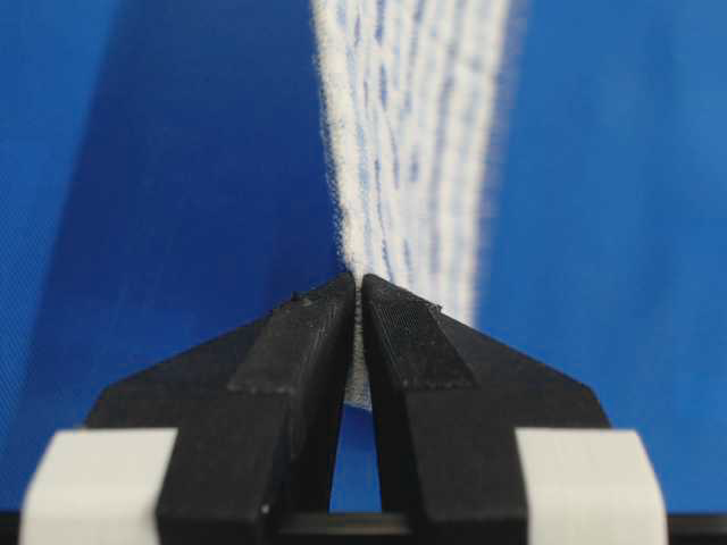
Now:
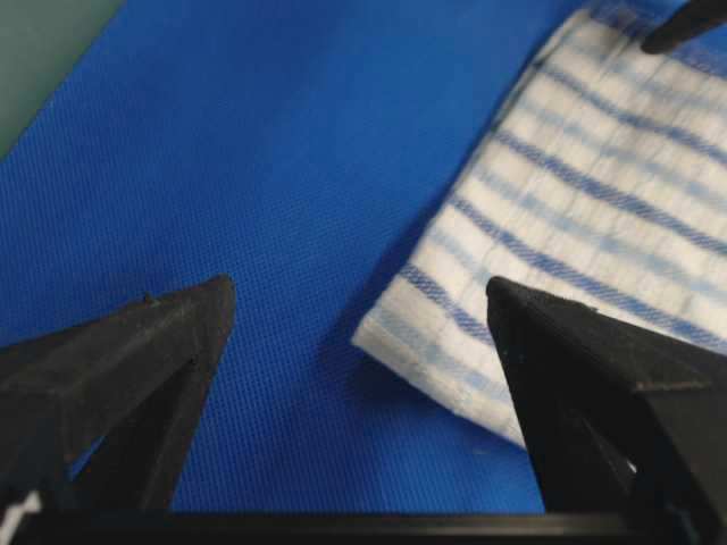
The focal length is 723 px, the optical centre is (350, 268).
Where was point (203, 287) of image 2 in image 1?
on the gripper
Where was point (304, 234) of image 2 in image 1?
out of view
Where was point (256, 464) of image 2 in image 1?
out of view
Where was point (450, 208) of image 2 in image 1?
out of view
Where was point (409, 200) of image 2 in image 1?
out of view
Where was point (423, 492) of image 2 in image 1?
out of view
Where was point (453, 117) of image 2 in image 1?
out of view
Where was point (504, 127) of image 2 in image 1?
out of view
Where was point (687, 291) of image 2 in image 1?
out of view
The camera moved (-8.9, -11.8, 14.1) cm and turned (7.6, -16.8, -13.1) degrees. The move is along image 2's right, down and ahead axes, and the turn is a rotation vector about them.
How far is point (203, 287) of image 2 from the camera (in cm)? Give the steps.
Match in image 1: it moves with the camera, so can't triangulate
Estimated depth ≈ 15.1 cm
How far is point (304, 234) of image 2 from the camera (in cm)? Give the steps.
Match in image 1: out of view, so can't triangulate
Estimated depth ≈ 21.0 cm
